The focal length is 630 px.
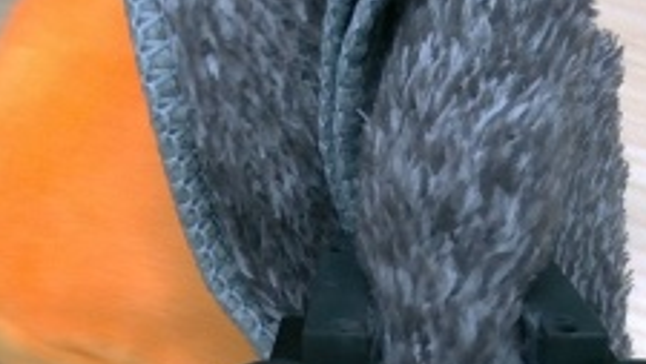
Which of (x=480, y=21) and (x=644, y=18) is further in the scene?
(x=644, y=18)

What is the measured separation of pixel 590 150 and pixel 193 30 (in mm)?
71

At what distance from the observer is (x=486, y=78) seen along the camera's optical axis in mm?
82

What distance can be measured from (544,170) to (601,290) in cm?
3.8

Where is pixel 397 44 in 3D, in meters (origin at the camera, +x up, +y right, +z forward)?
(0.019, 0.011, 0.089)

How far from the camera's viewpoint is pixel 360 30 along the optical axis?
9.0cm

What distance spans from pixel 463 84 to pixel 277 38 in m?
0.031

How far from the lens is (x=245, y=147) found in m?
0.099

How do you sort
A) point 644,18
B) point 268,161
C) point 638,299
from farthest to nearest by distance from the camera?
point 644,18, point 638,299, point 268,161

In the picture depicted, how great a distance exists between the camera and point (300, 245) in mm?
102

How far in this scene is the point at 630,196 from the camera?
0.224 meters

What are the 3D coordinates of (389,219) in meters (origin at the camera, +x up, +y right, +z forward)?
(-0.005, 0.009, 0.081)

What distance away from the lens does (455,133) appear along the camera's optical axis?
8.1cm

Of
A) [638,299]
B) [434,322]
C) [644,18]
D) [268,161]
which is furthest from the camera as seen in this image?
[644,18]

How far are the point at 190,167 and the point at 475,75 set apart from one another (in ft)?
0.153

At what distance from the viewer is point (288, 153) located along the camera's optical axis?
0.325 feet

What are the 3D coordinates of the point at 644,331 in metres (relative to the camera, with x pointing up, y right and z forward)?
(-0.049, 0.107, 0.195)

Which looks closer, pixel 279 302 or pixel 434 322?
pixel 434 322

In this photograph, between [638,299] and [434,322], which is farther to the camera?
[638,299]

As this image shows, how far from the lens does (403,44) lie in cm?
8.8

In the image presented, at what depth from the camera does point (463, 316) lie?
0.073 m

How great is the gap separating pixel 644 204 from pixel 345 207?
17.1 cm
